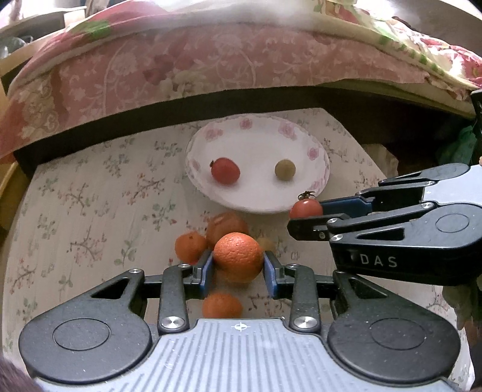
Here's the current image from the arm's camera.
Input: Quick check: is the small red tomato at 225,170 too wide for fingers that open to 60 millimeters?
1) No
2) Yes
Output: 1
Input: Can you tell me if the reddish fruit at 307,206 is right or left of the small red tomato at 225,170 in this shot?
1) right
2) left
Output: 1
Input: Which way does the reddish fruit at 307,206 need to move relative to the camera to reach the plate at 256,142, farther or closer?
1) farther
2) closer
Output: 1
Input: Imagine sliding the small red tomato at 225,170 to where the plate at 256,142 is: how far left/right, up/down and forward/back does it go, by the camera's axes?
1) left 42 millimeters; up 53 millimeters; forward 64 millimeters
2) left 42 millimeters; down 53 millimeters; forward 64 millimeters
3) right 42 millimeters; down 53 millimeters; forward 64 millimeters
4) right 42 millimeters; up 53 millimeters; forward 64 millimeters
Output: 4
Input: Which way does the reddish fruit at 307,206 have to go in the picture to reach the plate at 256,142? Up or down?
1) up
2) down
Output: 1
